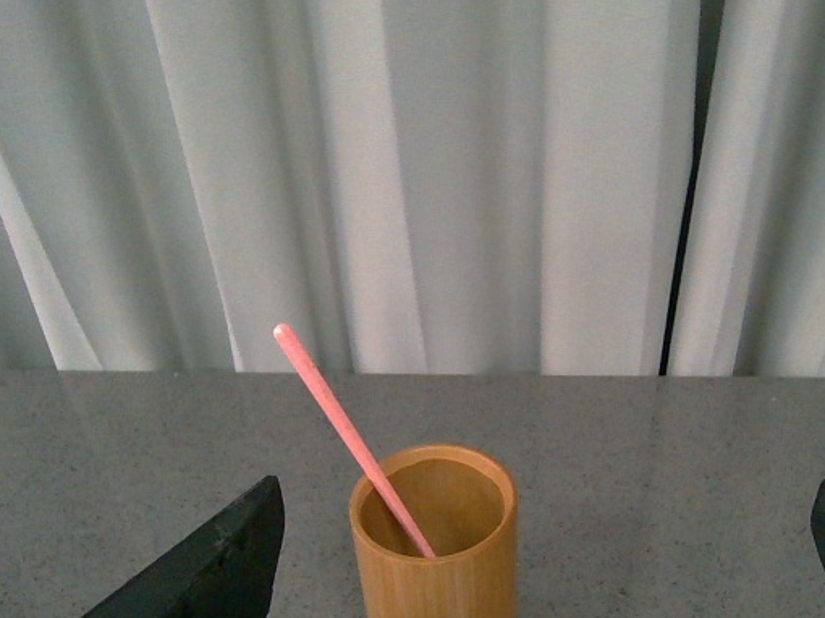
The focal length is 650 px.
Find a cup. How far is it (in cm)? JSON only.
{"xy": [440, 613], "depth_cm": 29.2}
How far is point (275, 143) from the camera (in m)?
0.55
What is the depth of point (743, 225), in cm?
56.7
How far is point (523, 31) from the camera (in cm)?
51.4
